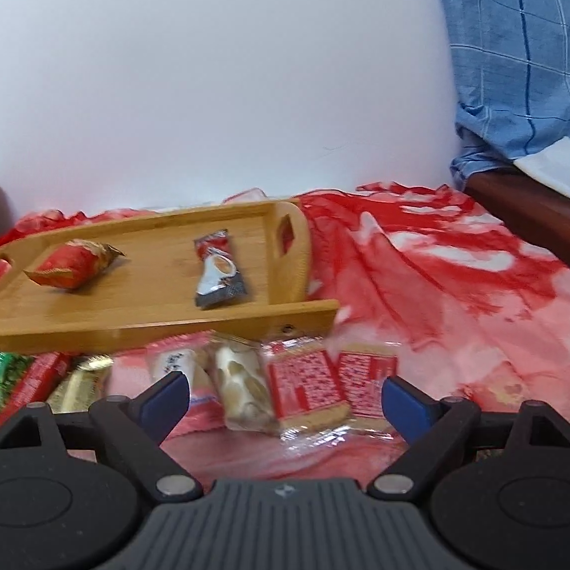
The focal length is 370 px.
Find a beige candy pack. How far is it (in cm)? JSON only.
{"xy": [240, 384], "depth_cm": 18.7}
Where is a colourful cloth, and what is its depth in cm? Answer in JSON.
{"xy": [465, 289], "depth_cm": 28.0}
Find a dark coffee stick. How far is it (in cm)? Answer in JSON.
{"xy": [218, 277], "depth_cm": 26.8}
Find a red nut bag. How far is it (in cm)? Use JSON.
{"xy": [72, 267], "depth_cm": 28.6}
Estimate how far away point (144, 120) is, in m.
0.597
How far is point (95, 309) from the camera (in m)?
0.278
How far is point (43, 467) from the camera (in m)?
0.053
